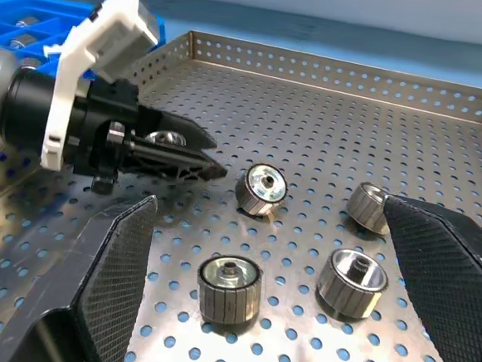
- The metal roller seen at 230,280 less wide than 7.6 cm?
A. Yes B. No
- A. Yes
